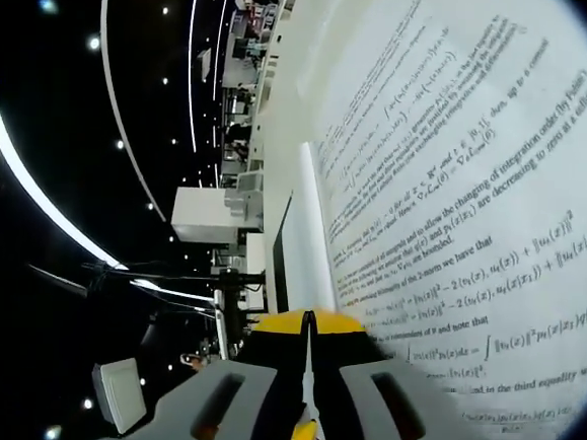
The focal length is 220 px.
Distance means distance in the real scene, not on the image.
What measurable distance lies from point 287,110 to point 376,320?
32.6 centimetres

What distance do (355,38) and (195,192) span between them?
5009 millimetres

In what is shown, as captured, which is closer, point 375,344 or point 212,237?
point 375,344

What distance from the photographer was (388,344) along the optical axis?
70mm

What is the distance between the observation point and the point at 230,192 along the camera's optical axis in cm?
377.8

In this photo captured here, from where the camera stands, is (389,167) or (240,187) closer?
(389,167)

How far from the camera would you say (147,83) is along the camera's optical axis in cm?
255.4

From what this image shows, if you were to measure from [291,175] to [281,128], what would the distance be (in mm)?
157

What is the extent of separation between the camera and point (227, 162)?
4.921m

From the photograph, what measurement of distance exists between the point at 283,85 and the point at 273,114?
0.541ft

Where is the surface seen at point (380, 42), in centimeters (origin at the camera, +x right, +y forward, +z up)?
(4.1, 7.1, 8.8)

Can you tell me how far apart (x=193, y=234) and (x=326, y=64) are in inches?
194.55

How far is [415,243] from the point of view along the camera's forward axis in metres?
0.063

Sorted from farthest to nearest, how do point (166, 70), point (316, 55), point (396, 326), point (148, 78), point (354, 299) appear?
point (166, 70) → point (148, 78) → point (316, 55) → point (354, 299) → point (396, 326)

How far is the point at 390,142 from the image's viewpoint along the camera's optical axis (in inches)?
2.98

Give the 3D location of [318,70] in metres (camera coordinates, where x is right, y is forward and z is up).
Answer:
(0.022, 0.162, 0.138)

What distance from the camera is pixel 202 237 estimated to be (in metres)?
4.626

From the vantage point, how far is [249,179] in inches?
125.79

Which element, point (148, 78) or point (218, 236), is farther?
point (218, 236)

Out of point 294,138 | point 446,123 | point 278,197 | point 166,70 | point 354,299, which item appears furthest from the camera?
point 166,70

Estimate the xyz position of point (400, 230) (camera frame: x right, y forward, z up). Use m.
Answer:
(0.039, 0.070, -0.004)

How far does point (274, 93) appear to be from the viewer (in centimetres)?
56.1

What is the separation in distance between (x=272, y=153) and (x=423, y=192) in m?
0.478
